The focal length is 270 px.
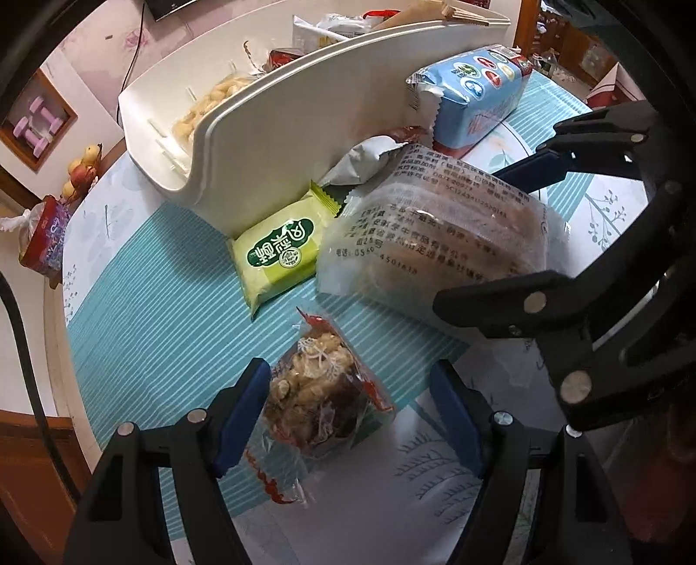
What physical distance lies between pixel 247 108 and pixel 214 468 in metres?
0.117

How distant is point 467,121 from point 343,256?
0.100 meters

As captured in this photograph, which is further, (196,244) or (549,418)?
(196,244)

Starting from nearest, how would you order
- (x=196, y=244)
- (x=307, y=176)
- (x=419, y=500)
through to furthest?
(x=419, y=500) < (x=307, y=176) < (x=196, y=244)

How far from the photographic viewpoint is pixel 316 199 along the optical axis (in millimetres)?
132

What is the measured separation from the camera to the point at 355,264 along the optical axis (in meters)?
0.104

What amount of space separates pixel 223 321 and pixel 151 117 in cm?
25.8

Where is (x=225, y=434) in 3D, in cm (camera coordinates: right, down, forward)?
(-3.6, 4.2, 6.6)

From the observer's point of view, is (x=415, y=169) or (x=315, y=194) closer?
(x=415, y=169)

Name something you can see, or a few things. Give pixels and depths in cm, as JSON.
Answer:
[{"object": "bench", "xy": [152, 313], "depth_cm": 14.5}]

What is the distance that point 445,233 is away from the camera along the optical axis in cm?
9.1

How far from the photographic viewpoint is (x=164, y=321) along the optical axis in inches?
5.57

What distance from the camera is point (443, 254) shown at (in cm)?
9.1

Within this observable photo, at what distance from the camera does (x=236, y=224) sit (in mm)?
123

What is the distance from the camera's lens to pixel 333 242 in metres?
0.113

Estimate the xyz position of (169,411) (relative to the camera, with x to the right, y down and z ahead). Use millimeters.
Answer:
(-106, 70, 124)

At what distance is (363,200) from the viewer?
0.113 meters

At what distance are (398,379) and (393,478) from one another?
0.050 m
